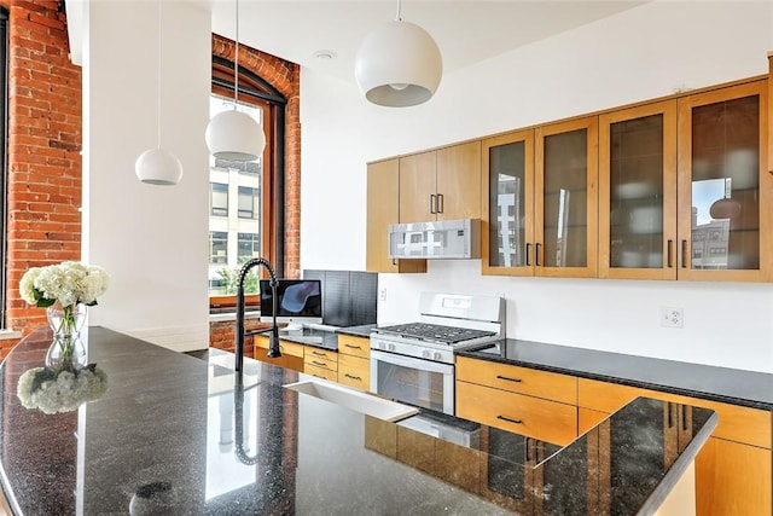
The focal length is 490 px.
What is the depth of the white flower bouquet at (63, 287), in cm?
213.3
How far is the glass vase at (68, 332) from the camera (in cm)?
214.0
